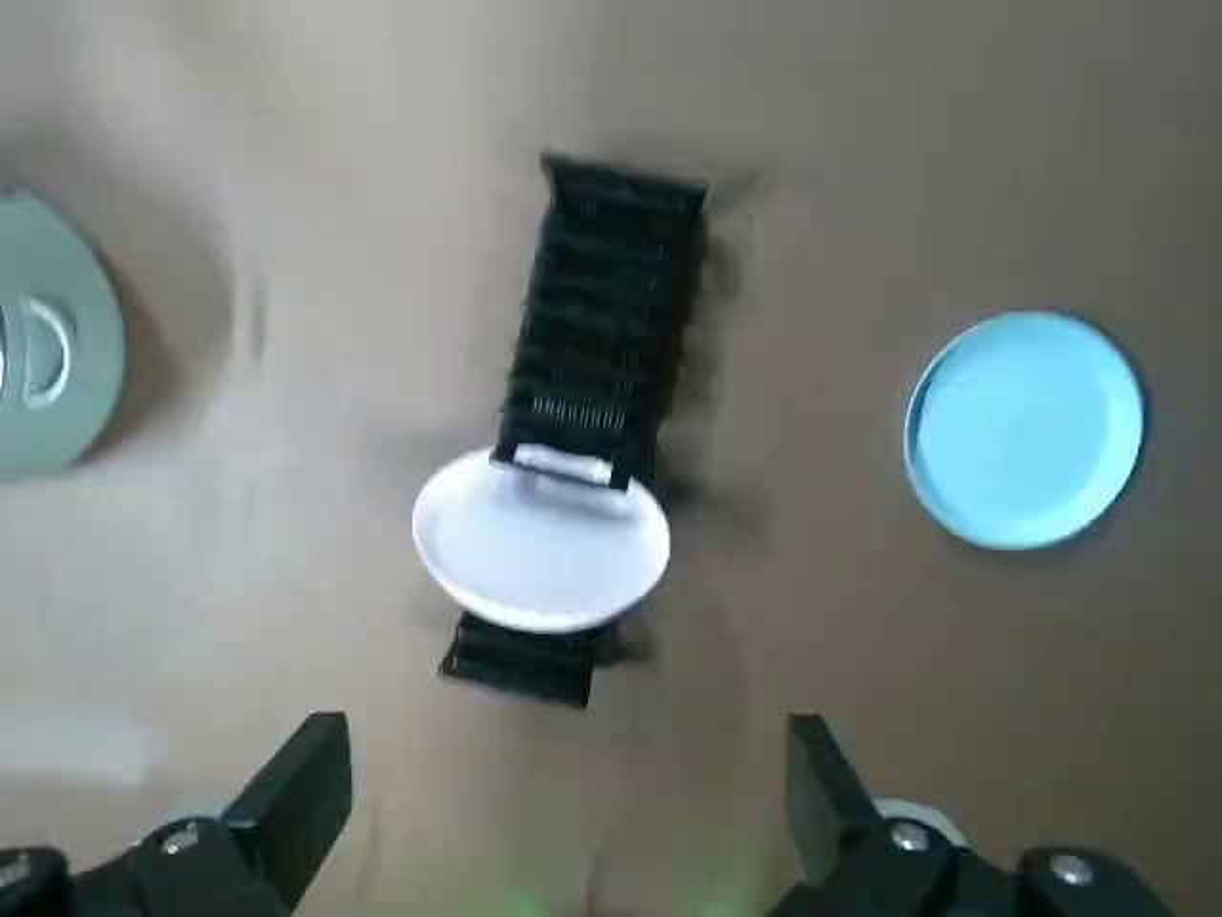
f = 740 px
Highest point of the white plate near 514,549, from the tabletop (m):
0.163
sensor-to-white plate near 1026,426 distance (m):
0.595
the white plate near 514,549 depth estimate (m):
0.538
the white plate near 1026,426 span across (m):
0.190
